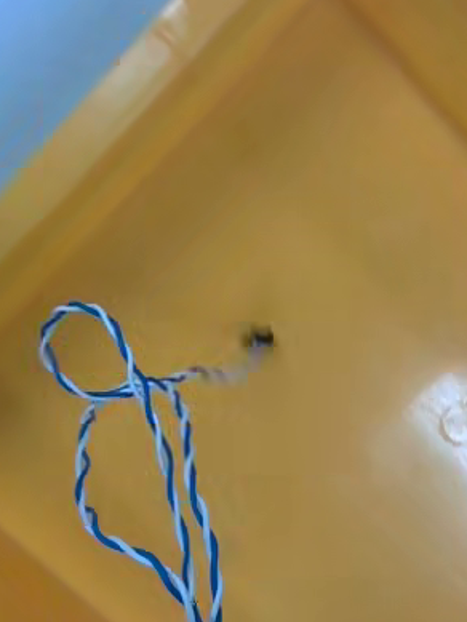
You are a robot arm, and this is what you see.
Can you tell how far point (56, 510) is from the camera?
I'd say 279 millimeters.
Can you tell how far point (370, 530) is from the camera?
I'd say 286 millimeters.
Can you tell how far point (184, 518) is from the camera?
I'd say 282 millimeters.
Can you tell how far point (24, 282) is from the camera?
I'd say 257 millimeters.
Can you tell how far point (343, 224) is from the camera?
I'd say 275 millimeters.
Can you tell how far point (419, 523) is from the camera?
I'd say 287 millimeters.
